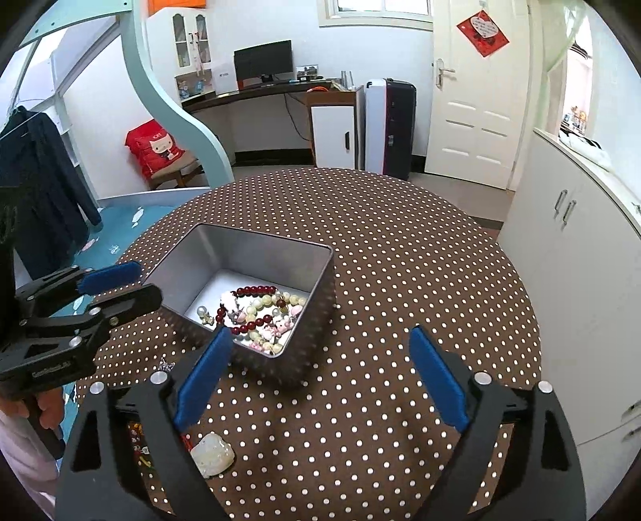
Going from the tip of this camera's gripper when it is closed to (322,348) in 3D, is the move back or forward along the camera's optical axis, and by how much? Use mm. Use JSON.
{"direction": "forward", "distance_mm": 67}

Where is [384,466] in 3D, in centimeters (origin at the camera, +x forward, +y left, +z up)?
(12.2, -4.4, -14.2)

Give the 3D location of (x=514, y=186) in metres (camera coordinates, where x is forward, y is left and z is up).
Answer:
(1.682, -1.788, 0.685)

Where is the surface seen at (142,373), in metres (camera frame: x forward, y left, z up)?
(0.177, 0.174, -0.110)

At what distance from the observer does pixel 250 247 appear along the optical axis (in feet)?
0.720

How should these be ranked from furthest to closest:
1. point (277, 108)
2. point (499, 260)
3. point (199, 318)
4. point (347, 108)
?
point (277, 108)
point (347, 108)
point (499, 260)
point (199, 318)

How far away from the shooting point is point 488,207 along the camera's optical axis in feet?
5.109

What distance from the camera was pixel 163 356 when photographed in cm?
19.2

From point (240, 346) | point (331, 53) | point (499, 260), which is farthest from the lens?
point (331, 53)

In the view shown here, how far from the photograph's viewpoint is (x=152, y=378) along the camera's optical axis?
0.060 metres

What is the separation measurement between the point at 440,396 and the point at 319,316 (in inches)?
4.61

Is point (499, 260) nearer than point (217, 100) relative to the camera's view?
Yes

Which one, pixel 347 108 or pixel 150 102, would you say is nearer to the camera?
pixel 150 102

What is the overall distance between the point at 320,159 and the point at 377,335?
1551 mm

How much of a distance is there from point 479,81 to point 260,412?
7.215ft

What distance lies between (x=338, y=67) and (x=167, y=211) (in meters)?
1.653

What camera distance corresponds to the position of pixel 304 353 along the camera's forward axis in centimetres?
16.5

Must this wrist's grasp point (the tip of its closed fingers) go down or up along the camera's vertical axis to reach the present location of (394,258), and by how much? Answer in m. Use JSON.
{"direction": "up", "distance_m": 0.040}

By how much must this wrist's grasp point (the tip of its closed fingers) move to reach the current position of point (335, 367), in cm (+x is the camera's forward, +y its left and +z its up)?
(5.5, -1.1, -4.8)

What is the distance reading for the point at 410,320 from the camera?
0.681ft

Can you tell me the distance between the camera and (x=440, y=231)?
0.290 metres

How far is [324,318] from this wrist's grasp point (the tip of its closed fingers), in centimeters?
6.8

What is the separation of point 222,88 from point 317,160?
1.243 meters

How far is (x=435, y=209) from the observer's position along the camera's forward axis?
1.065ft

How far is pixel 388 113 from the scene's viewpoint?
134.5cm

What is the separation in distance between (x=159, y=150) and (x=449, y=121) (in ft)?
7.230
